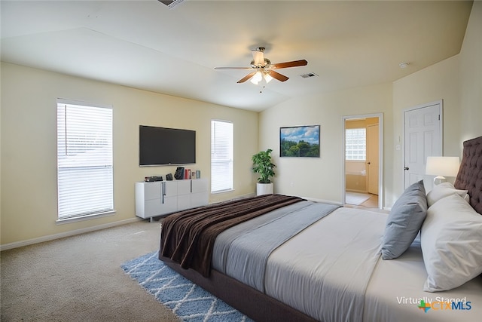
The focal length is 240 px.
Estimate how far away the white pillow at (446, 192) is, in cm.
194.3
